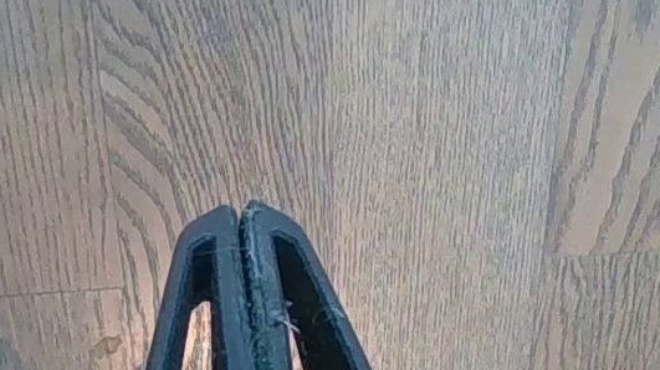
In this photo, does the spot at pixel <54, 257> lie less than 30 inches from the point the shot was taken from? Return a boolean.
true

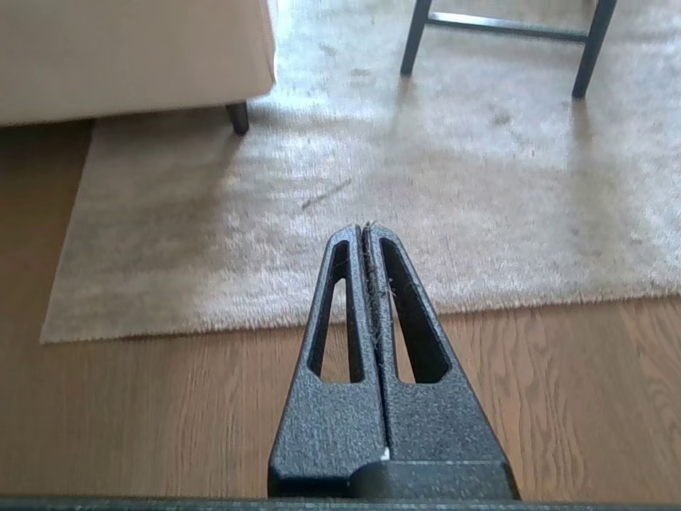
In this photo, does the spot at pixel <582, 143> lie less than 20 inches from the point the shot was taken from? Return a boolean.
false

